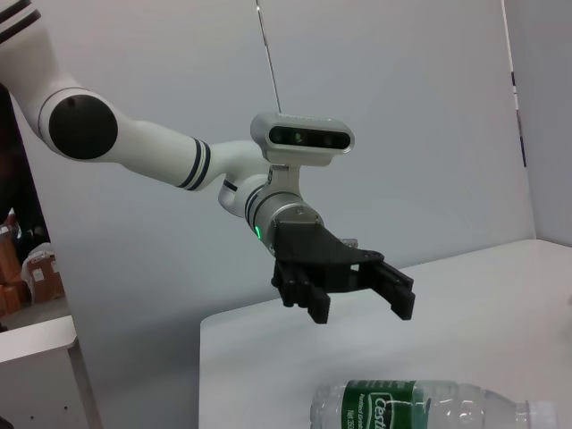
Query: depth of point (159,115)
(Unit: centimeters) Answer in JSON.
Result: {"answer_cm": 86.4}
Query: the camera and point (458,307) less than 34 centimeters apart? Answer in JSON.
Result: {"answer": false}
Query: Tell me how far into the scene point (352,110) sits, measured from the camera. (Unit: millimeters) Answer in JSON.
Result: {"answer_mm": 903}
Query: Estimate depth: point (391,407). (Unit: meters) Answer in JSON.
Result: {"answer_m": 0.402}
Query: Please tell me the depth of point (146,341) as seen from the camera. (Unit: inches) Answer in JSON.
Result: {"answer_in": 35.8}
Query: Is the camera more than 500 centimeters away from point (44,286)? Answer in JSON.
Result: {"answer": false}
